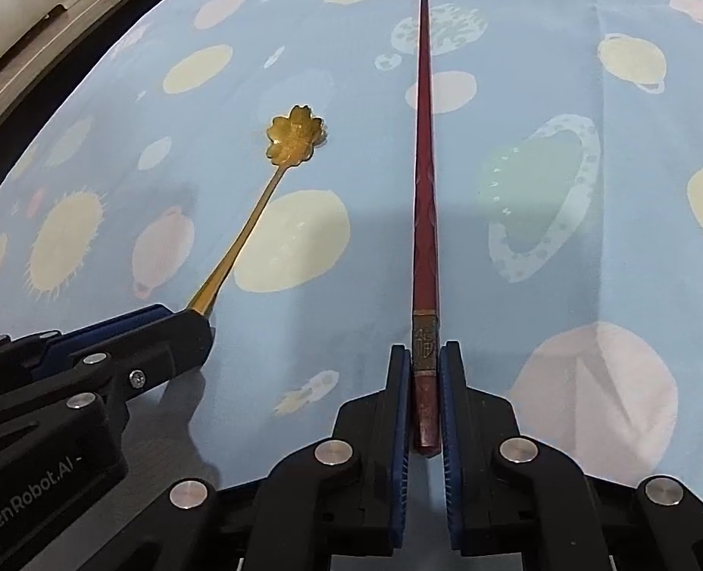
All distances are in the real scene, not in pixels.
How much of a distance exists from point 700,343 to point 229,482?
0.462 feet

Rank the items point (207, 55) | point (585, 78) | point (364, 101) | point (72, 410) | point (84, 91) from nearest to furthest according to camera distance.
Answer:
point (72, 410) → point (585, 78) → point (364, 101) → point (207, 55) → point (84, 91)

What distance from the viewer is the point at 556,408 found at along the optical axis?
0.111 meters

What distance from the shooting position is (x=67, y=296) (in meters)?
0.198

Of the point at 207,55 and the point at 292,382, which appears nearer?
the point at 292,382

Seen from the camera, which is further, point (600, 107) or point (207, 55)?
point (207, 55)

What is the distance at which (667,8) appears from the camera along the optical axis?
0.177m

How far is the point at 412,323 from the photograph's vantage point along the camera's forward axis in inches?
5.21

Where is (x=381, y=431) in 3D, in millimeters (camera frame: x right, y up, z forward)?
(5, -29, 90)

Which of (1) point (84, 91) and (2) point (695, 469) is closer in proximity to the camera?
(2) point (695, 469)

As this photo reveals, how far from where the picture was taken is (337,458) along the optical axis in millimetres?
78

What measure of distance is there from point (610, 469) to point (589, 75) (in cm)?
15.7

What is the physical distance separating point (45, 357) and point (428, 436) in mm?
113

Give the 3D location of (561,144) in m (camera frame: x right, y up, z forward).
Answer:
(0.075, 0.051, 0.152)

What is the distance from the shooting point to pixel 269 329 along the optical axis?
0.152 m

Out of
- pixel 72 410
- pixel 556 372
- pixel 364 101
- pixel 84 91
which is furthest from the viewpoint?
pixel 84 91

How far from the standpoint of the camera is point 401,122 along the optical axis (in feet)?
0.600

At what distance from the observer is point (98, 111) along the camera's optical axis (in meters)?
0.295

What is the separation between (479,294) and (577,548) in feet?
0.296

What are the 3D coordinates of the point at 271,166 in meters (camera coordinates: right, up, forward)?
(-0.035, 0.049, 0.194)

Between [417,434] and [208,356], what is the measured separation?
0.252ft

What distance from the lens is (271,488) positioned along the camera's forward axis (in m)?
0.071

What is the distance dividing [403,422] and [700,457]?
0.078 metres
